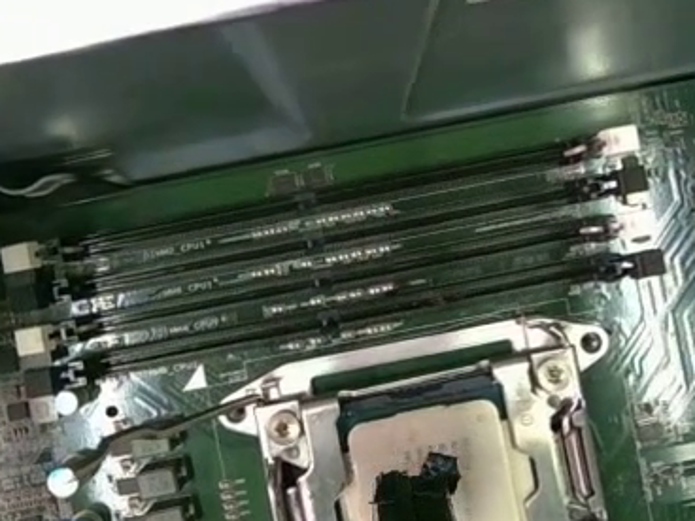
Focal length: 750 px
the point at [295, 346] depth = 7.8 inches
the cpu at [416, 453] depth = 7.5 inches
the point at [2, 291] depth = 7.9 inches
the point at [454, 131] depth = 7.7 inches
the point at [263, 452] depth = 7.7 inches
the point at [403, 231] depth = 7.7 inches
